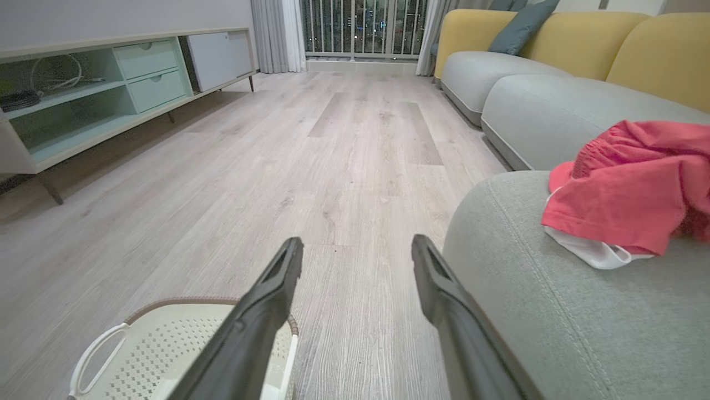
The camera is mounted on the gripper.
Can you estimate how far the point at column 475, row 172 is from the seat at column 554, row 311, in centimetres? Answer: Close to 110.9 centimetres.
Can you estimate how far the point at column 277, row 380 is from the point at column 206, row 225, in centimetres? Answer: Close to 60.6 centimetres.
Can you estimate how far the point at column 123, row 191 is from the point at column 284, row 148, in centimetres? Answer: Close to 74.0 centimetres.
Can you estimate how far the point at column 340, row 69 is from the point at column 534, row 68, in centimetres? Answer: Close to 277.3 centimetres.
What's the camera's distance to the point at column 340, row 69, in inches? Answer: I'd say 153.3 inches.
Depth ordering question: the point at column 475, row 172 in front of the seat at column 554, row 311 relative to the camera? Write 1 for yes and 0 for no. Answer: 0
